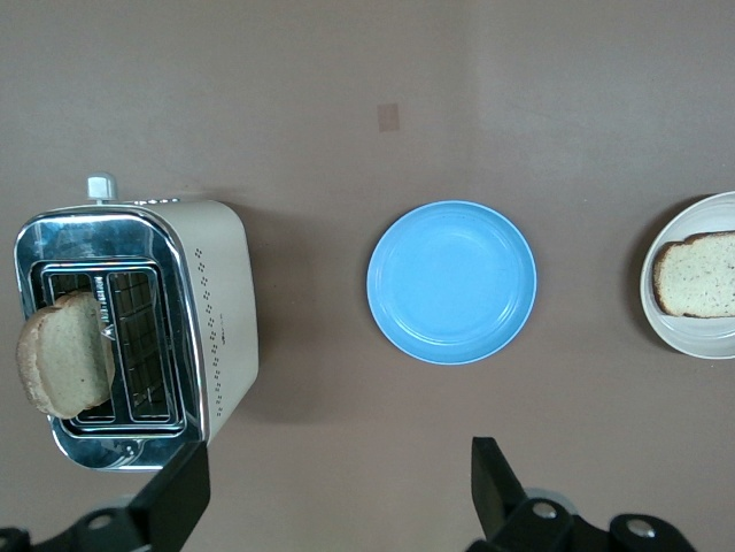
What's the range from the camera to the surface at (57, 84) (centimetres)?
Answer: 51.8 cm
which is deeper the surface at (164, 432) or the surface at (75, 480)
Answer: the surface at (75, 480)
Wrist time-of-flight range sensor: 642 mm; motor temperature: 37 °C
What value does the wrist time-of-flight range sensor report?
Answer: The wrist time-of-flight range sensor reports 642 mm.
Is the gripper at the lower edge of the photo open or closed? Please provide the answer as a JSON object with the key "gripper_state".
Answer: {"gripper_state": "open"}
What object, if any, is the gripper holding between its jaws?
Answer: The gripper is not holding any object between its jaws.
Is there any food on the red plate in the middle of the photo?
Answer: The plate in the middle is blue rather than red, and there is no food on it.
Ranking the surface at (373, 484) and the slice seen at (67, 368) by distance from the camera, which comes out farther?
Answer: the surface at (373, 484)
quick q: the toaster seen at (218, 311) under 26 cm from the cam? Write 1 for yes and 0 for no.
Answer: 0
